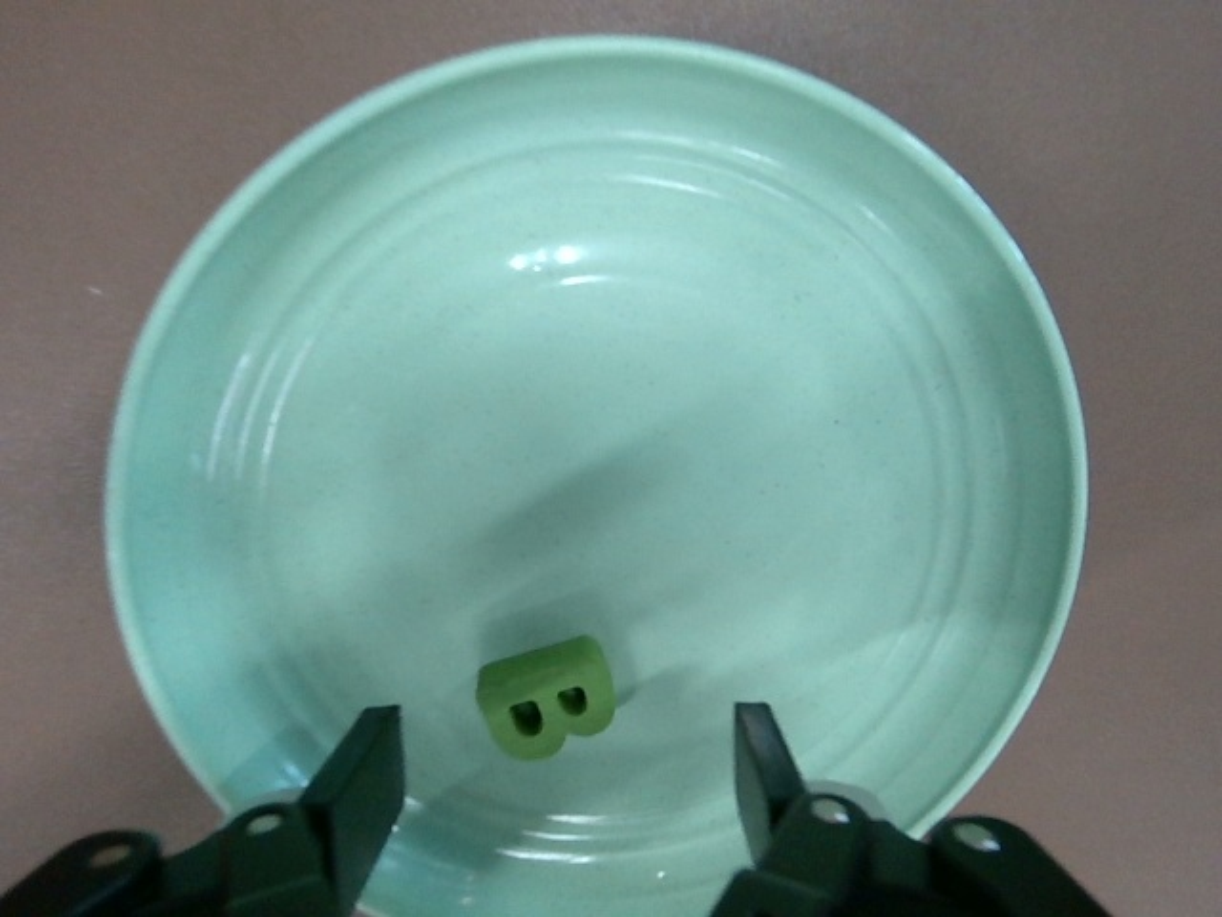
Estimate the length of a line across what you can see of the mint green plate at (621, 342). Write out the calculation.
Actual size ≈ 19.1 cm
Edge pixels: (109, 477), (1083, 477)
Size in the image = 1083 − 109 = 974 px
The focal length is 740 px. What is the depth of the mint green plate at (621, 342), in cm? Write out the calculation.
Depth = focal length × actual size ÷ size in the image = 740 × 19.1 ÷ 974 = 14.5 cm
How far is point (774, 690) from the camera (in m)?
0.182
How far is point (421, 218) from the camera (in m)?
0.146
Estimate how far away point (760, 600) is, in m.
0.177
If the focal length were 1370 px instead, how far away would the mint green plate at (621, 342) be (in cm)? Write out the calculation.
Depth = focal length × actual size ÷ size in the image = 1370 × 19.1 ÷ 974 = 26.9 cm
